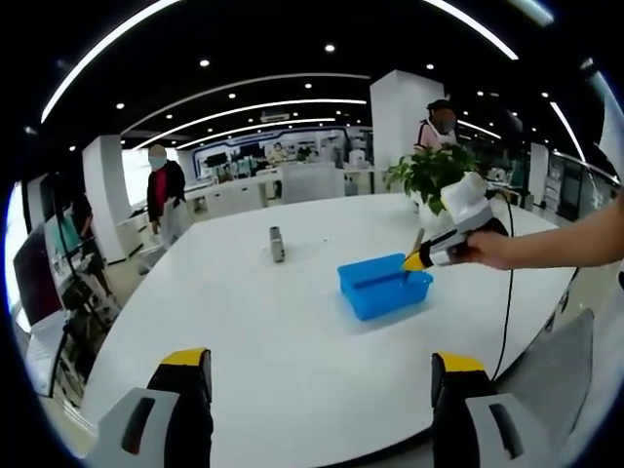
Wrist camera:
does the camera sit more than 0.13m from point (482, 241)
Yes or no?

yes

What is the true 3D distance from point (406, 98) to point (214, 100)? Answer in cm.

372.5cm

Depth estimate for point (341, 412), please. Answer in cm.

21.1cm

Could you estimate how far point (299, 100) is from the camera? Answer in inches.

151.8in

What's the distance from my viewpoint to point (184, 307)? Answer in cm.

40.9cm

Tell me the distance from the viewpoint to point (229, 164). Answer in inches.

181.5in

